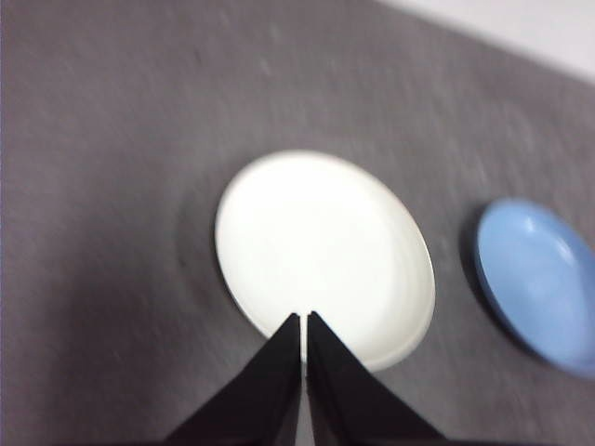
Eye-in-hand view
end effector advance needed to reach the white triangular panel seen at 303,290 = Not visible
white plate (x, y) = 324,255
